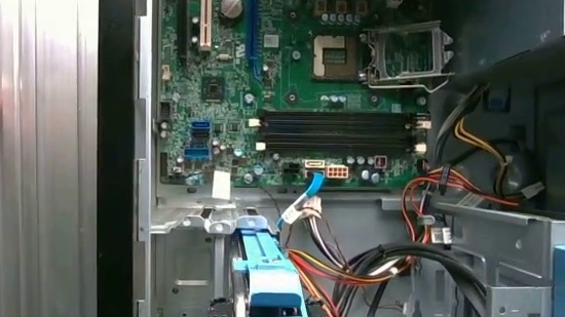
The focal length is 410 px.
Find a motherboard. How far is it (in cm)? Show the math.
Pixel: (301, 36)
Edges: (160, 50), (441, 57)
Size in the image = √((441 - 160)² + (57 - 50)²) = 281 px
Physical size ≈ 24.6 cm
Depth = focal length × physical size / size in the image = 410 × 24.6 / 281 = 35.9 cm
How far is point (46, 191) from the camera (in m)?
0.384
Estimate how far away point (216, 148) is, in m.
0.359
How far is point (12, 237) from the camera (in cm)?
38.4
